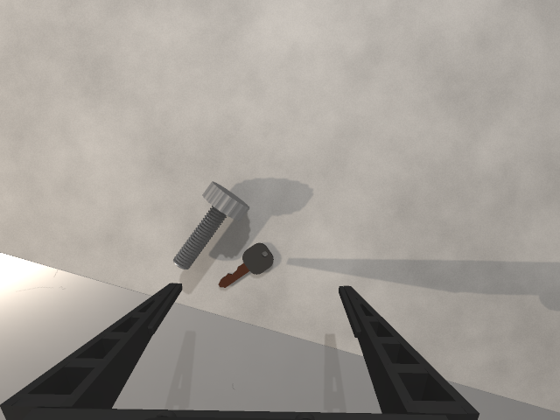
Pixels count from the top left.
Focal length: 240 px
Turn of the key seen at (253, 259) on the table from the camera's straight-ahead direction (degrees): 56 deg
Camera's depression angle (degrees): 88 deg
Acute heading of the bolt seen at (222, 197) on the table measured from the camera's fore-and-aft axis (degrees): 37 deg
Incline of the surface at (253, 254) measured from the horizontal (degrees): 1 deg
